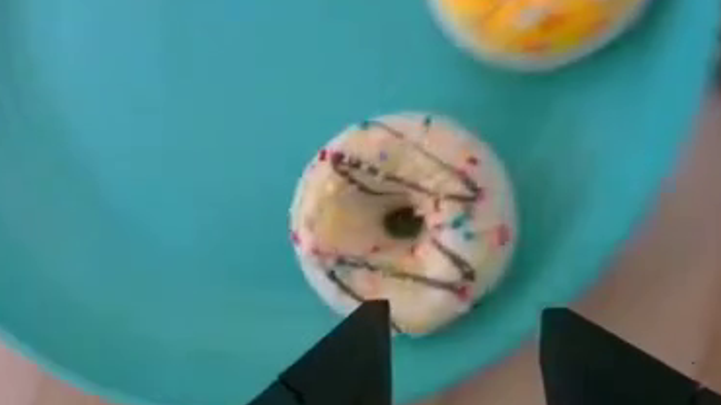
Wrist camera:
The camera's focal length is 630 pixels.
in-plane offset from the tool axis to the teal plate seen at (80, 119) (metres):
left: 0.096, up: 0.025
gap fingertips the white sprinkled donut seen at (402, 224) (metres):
0.036
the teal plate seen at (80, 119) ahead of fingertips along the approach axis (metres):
0.062
